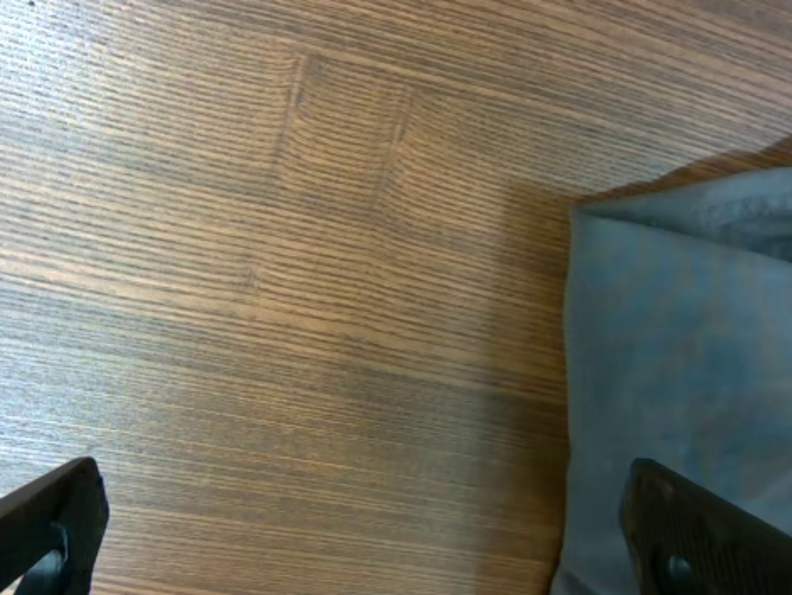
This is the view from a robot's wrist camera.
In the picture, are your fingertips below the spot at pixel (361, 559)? No.
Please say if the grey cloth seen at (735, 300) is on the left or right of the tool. Right.
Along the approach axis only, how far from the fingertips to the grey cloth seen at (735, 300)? 12.5 cm.
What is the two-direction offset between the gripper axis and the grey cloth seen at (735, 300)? Right: 14.9 cm, down: 2.7 cm.
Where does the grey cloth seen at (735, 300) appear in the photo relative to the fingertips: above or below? Above.
